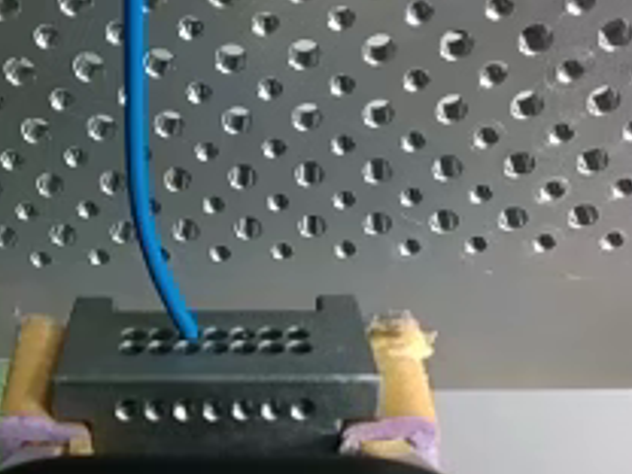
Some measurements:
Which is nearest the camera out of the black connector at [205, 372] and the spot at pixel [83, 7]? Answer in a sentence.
Of the two, the black connector at [205, 372] and the spot at pixel [83, 7], the one nearest the camera is the black connector at [205, 372].

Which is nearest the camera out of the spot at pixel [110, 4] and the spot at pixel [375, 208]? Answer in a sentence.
Of the two, the spot at pixel [110, 4] and the spot at pixel [375, 208], the one nearest the camera is the spot at pixel [110, 4].

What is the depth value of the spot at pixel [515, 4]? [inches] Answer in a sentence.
The camera is separated from the spot at pixel [515, 4] by 9.5 inches.

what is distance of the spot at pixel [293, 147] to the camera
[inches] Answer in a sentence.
Measured from the camera, the spot at pixel [293, 147] is 10.5 inches away.

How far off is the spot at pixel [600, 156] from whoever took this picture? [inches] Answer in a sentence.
Seen from the camera, the spot at pixel [600, 156] lies at a depth of 10.8 inches.

